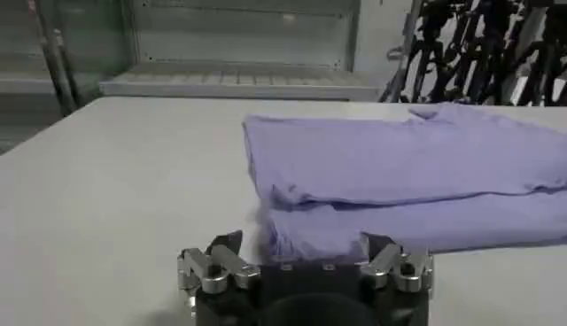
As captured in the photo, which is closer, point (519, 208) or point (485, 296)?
point (485, 296)

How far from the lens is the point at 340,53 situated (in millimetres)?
1292

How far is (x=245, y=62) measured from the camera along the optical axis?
126.4cm

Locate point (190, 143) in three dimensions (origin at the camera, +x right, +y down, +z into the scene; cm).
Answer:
(-12.7, -3.2, 39.8)

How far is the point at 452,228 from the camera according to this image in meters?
0.26

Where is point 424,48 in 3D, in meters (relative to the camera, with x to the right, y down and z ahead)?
(0.534, -0.451, 1.105)

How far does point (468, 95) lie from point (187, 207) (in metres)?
1.33

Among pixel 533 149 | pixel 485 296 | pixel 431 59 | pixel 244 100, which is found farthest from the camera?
pixel 431 59

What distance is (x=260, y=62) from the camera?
1272 millimetres

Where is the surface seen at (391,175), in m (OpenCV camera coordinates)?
(0.126, 0.011, 0.345)

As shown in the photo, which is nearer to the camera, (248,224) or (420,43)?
(248,224)

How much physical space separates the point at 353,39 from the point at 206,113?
3.190 feet

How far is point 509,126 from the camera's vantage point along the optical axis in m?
0.54

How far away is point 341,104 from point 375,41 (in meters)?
0.83

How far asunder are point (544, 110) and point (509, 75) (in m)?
0.85

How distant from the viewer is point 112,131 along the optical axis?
0.42 m

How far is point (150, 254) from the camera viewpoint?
8.63 inches

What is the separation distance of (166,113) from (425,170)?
41.1 centimetres

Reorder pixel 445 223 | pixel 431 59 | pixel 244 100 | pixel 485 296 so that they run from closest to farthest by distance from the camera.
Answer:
pixel 485 296
pixel 445 223
pixel 244 100
pixel 431 59

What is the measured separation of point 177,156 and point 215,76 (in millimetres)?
755

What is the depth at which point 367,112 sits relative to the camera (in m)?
0.56

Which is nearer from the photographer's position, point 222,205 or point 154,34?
point 222,205

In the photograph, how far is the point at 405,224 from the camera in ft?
0.88
